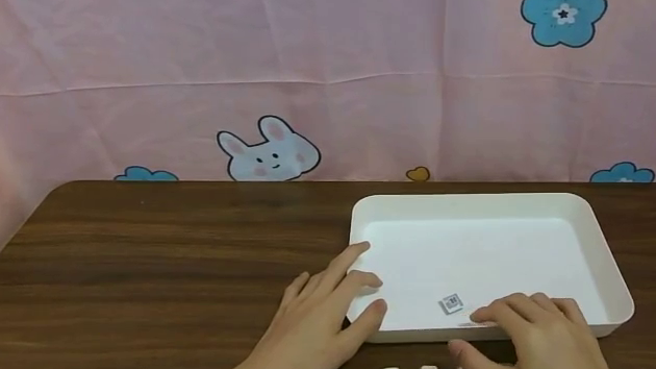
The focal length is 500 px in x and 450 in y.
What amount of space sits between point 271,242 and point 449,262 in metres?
0.205

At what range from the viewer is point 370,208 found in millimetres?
559

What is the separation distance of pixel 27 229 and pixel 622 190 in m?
0.733

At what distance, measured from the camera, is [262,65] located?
547mm

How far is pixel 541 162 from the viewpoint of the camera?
0.606 metres

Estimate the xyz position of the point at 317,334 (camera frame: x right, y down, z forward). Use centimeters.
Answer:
(-0.8, 13.8, 42.9)

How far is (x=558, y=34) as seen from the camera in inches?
19.07

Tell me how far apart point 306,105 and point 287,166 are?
4.41 inches

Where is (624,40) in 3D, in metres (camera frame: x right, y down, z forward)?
(0.307, -0.167, 0.475)

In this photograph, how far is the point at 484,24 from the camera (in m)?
0.489

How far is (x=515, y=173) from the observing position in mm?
621

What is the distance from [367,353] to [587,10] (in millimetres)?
424

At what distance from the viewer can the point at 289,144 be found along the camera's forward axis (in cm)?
63.2

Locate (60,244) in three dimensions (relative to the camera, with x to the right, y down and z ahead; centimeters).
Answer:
(-29.6, 7.4, 63.1)

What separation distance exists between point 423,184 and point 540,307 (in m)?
0.283

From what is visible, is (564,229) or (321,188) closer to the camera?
(564,229)

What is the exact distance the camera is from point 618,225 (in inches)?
21.62

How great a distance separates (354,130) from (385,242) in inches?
6.00

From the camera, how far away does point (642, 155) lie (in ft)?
1.887

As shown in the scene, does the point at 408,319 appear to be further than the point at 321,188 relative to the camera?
No
